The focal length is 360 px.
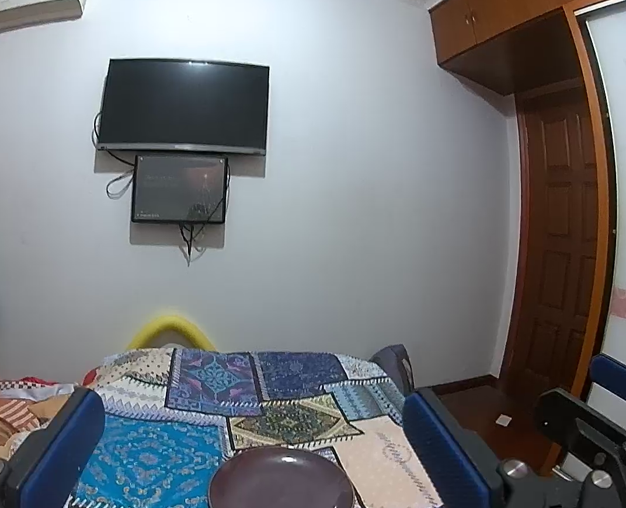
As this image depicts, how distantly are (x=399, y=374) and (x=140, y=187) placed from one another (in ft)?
4.795

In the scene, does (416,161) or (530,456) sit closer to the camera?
(530,456)

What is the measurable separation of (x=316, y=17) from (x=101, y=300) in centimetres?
179.7

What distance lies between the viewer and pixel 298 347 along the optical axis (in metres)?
1.715

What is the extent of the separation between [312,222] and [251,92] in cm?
66.8

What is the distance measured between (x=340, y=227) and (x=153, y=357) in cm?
117.4

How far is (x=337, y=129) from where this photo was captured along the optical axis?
5.624 feet

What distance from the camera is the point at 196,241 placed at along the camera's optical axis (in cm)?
151.1

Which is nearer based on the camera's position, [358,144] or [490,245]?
[358,144]

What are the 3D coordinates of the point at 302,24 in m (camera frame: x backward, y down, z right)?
(-1.622, -1.214, -0.003)

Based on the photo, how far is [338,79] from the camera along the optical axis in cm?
170.6

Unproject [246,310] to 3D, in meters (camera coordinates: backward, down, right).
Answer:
(-1.611, 0.259, -0.302)

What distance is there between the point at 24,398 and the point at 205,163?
3.702 feet

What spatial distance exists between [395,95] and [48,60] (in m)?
1.797

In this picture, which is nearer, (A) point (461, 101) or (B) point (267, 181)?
(B) point (267, 181)

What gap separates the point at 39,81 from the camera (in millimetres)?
1182

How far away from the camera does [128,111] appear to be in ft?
4.266

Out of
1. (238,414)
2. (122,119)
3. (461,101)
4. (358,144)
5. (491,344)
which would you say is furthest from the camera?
(491,344)

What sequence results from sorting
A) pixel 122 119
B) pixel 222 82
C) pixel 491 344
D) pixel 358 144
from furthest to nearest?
1. pixel 491 344
2. pixel 358 144
3. pixel 222 82
4. pixel 122 119

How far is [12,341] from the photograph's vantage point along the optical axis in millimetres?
1196

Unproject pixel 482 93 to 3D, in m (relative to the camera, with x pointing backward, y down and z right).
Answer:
(-2.082, -1.097, 1.182)

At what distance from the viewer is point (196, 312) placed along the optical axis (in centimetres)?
152.8

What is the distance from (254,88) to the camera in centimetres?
149.3
